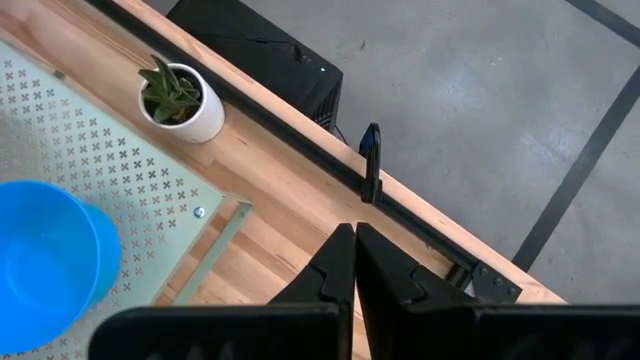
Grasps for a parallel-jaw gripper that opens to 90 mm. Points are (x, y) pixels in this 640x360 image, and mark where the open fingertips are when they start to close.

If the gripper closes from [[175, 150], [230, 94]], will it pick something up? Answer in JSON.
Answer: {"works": false, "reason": "slips"}

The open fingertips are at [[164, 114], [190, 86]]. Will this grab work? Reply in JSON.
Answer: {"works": false, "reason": "too_narrow"}

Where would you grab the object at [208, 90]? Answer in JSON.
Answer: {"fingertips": [[151, 130], [203, 70]]}

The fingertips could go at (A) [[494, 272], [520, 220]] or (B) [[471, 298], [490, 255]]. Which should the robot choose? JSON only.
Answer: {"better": "B", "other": "finger_hits_object"}

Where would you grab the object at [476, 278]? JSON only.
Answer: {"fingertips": [[488, 305], [502, 263]]}

